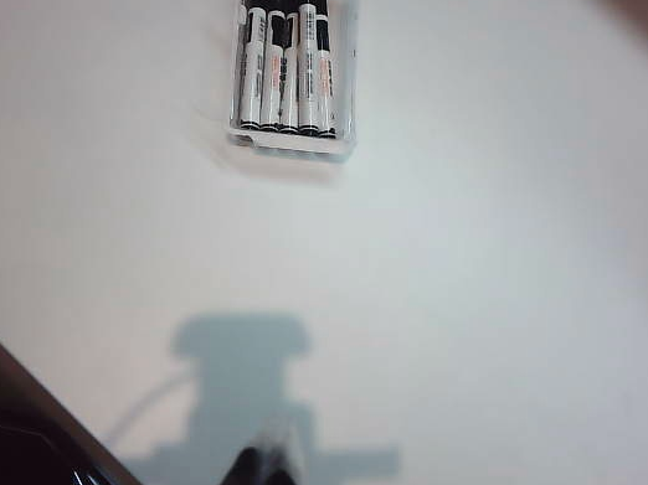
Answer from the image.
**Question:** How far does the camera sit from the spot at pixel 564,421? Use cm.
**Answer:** ~44.5cm

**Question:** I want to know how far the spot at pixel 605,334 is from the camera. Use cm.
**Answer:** ~46.9cm

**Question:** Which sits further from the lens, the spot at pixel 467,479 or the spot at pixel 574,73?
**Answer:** The spot at pixel 574,73

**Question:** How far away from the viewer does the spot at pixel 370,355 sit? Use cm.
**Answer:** ~42.8cm

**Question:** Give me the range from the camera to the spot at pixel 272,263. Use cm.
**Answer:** ~43.0cm

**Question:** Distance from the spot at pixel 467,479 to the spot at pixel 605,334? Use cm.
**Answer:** ~16.7cm

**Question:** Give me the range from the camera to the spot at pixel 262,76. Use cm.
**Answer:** ~44.9cm

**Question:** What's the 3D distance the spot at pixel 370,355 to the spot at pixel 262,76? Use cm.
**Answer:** ~23.5cm

